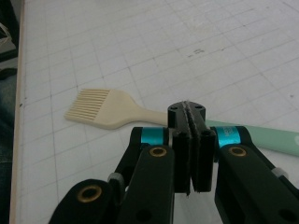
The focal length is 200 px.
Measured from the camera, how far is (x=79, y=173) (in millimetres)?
135

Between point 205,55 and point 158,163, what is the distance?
0.139 m

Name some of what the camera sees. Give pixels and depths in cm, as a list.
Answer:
- brush [120, 114]: 15.2 cm

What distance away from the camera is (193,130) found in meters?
0.076

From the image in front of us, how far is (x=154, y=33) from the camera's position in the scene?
0.670 feet

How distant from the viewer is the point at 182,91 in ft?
0.515

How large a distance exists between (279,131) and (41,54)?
0.741 ft

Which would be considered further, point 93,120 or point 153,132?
point 93,120

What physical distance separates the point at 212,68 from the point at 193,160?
0.360 feet

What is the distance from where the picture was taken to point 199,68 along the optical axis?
0.167 metres

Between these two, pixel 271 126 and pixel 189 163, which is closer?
pixel 189 163

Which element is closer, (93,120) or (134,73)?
(93,120)

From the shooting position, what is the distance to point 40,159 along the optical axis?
0.481ft

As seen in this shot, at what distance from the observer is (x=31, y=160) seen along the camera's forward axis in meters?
0.147

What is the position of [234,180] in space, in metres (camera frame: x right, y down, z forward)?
(0.024, 0.019, 0.055)

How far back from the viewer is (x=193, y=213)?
0.109 meters

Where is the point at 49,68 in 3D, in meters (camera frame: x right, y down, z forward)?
(-0.096, -0.042, 0.202)

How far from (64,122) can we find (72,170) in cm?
4.1
